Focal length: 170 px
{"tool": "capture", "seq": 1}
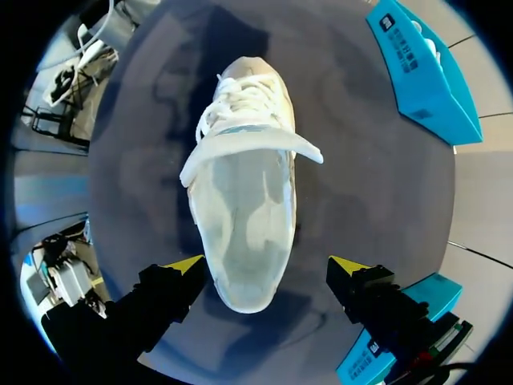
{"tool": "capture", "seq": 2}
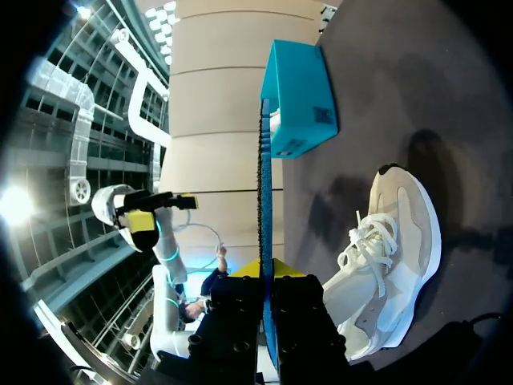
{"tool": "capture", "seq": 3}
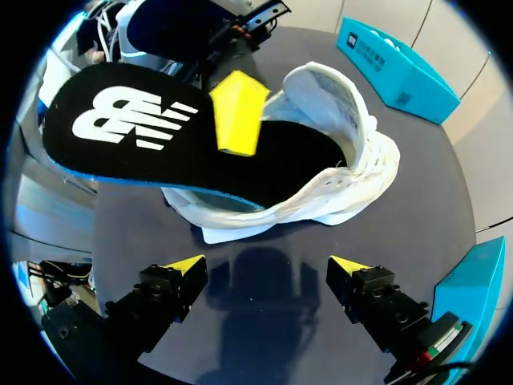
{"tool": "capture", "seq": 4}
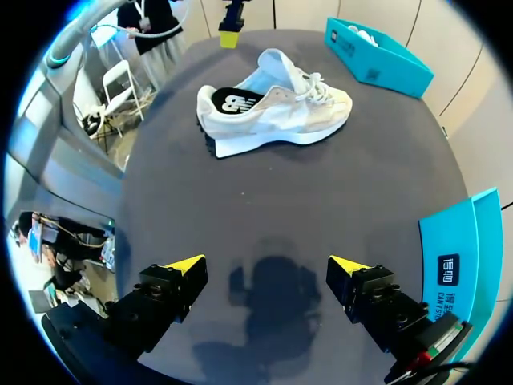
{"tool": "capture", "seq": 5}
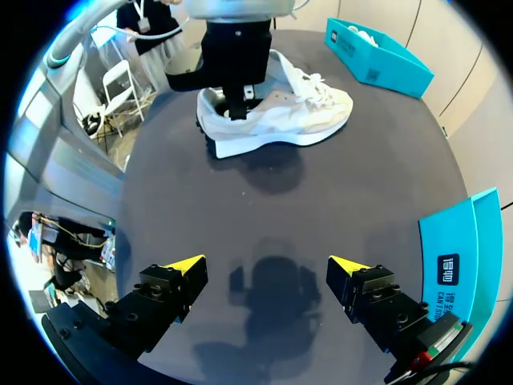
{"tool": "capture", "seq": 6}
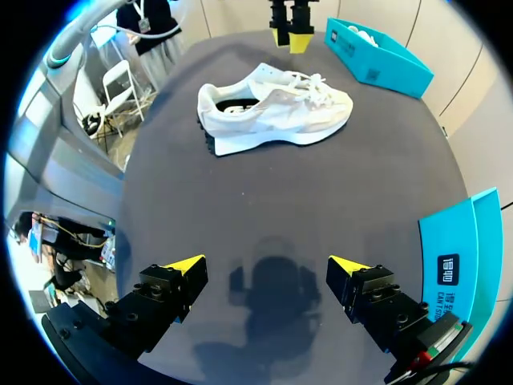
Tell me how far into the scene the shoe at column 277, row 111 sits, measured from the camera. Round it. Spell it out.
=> twenty-two centimetres
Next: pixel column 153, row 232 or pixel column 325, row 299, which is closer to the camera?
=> pixel column 325, row 299
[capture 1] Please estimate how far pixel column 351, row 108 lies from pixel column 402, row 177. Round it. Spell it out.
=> sixteen centimetres
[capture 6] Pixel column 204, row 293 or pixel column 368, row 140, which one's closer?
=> pixel column 204, row 293
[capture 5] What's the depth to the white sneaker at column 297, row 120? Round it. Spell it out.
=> twenty-five centimetres
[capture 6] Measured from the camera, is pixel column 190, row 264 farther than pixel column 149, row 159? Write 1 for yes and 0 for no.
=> 0
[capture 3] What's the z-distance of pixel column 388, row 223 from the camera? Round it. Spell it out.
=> twenty centimetres
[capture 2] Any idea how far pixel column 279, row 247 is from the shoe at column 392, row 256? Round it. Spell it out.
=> one hundred ninety-six centimetres
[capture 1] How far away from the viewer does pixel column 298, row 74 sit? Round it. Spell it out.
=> twenty-two centimetres
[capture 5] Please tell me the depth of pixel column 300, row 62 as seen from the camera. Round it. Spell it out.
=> forty centimetres
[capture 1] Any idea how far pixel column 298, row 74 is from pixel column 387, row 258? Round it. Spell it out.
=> thirty-eight centimetres
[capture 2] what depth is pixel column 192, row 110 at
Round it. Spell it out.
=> one hundred sixty-one centimetres
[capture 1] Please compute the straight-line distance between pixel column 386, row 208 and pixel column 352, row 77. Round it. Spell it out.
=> twenty-five centimetres
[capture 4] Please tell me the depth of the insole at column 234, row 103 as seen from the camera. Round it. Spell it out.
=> twenty-four centimetres
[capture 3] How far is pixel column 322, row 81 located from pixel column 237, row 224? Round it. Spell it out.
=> eleven centimetres
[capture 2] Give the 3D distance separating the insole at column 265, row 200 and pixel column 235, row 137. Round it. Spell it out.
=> one hundred eighty-nine centimetres
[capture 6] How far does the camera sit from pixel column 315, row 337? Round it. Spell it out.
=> nineteen centimetres
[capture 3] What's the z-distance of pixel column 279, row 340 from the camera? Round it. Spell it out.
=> fifteen centimetres
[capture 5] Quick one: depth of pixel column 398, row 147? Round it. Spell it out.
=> twenty-nine centimetres
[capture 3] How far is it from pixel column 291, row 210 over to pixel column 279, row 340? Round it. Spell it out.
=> eighteen centimetres
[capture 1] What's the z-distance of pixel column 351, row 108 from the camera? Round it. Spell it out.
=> twenty-three centimetres
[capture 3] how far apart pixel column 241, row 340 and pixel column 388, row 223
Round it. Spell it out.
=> twenty-six centimetres
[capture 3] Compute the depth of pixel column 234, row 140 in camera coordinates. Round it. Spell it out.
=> seven centimetres
